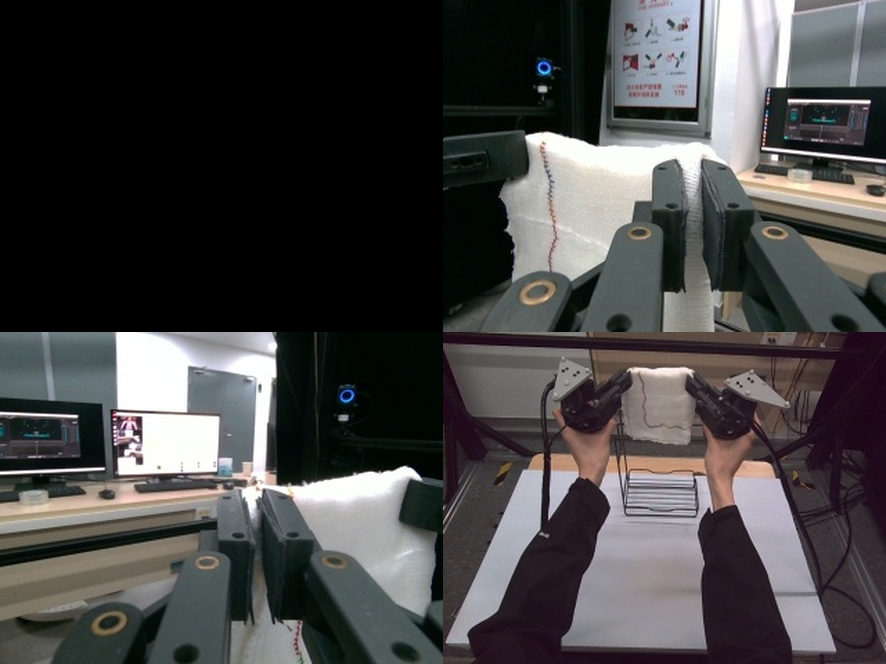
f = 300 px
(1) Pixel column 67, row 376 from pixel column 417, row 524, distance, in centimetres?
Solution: about 184 centimetres
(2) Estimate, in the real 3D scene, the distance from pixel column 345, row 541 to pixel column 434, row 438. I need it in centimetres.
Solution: about 117 centimetres
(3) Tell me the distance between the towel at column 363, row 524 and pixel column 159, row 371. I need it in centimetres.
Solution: about 441 centimetres
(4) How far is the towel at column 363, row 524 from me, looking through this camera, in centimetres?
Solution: about 16 centimetres
